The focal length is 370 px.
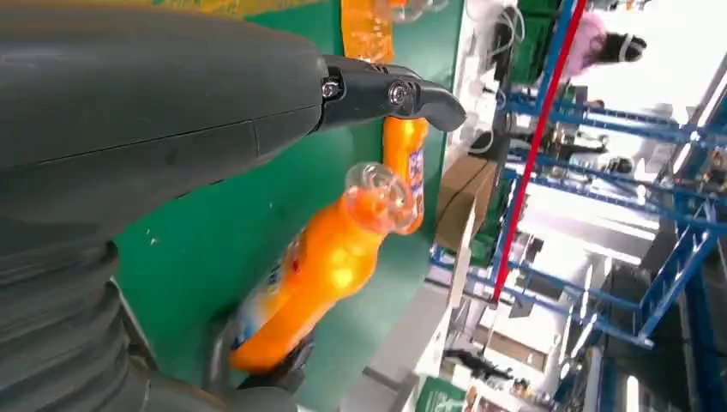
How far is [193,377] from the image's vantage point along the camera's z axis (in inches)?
16.22

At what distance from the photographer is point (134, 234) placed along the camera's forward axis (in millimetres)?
295

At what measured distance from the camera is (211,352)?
1.346 feet
